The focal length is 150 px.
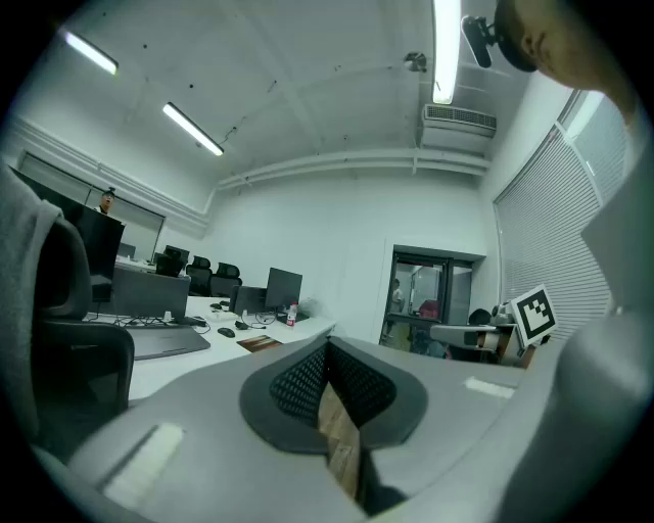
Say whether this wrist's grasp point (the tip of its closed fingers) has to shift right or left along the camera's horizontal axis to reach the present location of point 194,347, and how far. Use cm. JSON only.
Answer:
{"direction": "left", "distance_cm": 56.7}

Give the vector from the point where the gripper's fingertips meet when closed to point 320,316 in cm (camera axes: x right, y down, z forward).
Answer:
(-8.1, 64.7, 175.7)

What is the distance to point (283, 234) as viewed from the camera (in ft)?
7.892

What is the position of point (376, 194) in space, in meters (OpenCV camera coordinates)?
(0.714, -0.939, 2.026)

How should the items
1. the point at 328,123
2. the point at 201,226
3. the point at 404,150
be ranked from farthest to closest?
the point at 201,226 > the point at 328,123 > the point at 404,150

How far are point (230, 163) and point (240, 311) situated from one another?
130.31 inches

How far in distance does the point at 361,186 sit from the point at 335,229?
0.780 meters

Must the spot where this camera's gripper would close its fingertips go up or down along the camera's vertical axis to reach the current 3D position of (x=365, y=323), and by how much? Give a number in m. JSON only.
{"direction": "down", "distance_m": 0.676}

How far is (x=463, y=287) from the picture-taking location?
1.598 metres

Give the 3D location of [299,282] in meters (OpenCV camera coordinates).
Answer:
(-0.312, 0.260, 1.798)

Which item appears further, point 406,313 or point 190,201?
point 190,201

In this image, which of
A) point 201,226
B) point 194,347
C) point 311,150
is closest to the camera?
point 194,347

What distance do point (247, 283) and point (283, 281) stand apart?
1.348 m

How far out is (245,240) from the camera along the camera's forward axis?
268.1cm

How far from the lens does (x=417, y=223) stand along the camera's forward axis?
1.753m

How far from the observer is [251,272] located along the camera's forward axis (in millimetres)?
2468

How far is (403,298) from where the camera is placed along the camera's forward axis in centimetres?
184.0

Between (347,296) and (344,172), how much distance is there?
76.49 inches

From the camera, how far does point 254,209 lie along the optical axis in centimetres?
279.2

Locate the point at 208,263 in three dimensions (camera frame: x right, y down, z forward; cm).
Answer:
(-188.3, 3.9, 212.8)

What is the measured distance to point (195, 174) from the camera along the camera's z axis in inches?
99.87

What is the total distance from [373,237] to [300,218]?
1.165 metres

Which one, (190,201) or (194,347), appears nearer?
(194,347)

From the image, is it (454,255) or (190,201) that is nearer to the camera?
(454,255)

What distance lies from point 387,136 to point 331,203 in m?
1.363

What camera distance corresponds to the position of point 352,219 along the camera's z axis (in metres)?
2.065

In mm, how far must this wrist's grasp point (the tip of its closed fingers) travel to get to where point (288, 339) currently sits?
982
